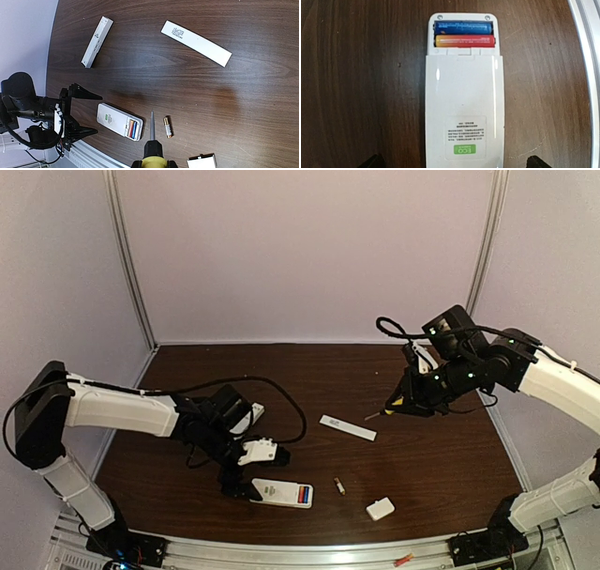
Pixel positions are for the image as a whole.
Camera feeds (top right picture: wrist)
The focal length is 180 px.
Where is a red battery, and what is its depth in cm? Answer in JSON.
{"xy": [465, 41], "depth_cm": 12.7}
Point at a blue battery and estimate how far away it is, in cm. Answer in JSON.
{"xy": [463, 28], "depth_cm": 12.8}
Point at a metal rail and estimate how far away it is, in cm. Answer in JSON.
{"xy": [593, 48], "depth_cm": 14.2}
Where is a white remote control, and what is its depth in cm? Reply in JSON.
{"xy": [464, 122], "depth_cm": 11.7}
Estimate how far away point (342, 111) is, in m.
0.13
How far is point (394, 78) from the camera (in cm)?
13.8
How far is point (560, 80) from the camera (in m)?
0.14
